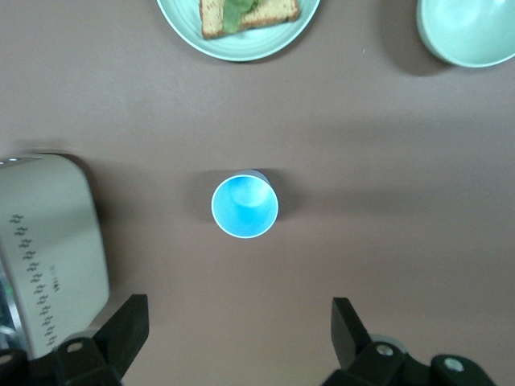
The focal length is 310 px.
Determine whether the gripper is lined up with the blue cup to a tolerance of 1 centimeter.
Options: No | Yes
No

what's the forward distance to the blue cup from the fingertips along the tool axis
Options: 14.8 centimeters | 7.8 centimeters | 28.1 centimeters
28.1 centimeters

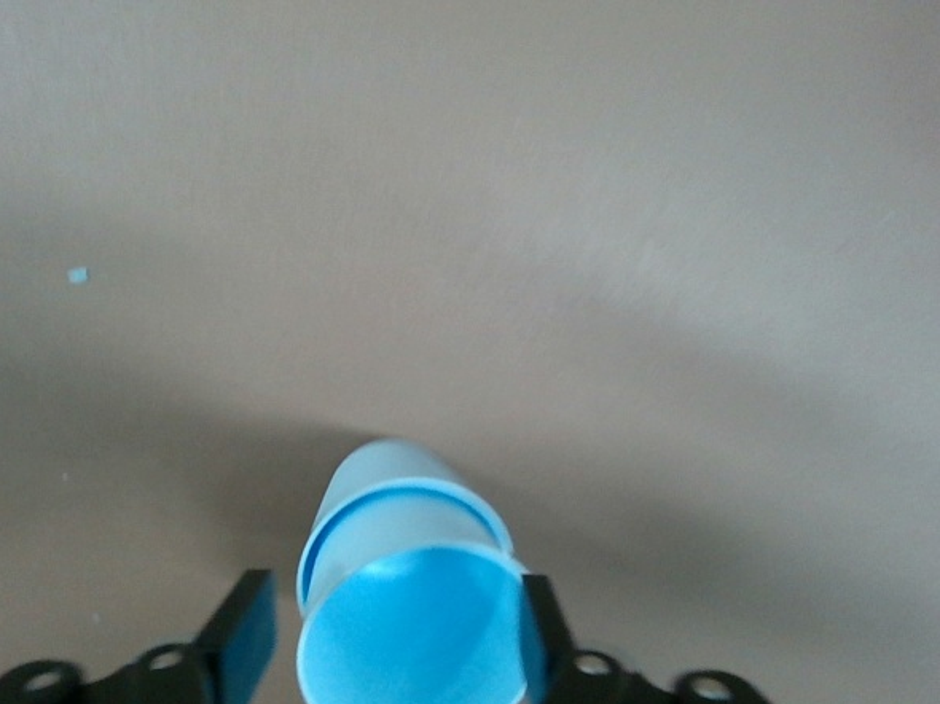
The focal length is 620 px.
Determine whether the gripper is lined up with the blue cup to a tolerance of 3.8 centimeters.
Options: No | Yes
Yes

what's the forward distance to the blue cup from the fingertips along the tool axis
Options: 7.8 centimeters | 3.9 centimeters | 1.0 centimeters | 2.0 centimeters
7.8 centimeters

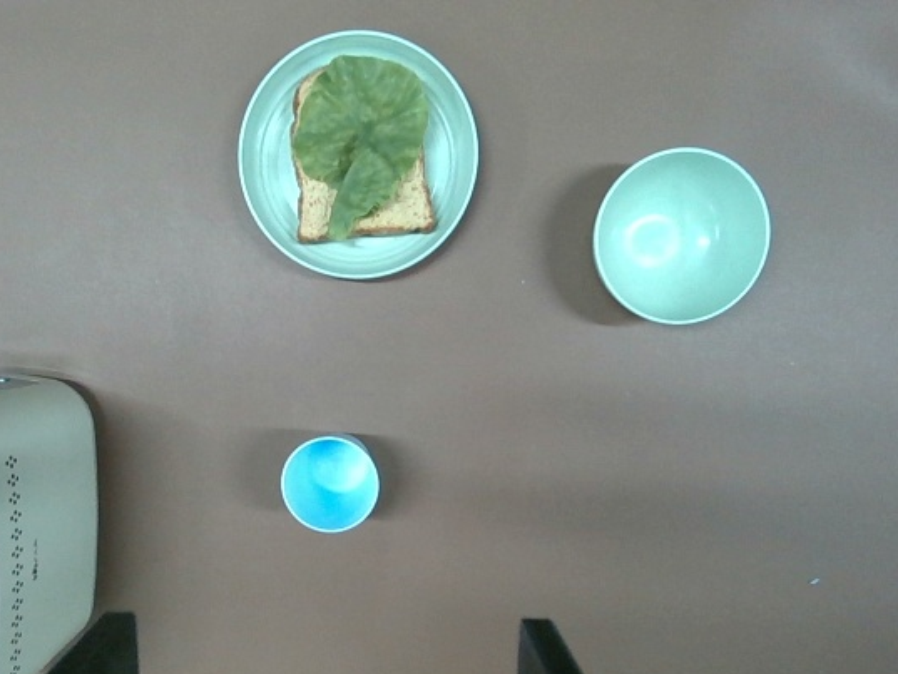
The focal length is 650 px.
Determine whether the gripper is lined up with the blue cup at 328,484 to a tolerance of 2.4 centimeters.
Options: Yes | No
No

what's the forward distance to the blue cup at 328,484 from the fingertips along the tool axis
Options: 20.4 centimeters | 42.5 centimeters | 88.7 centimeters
42.5 centimeters

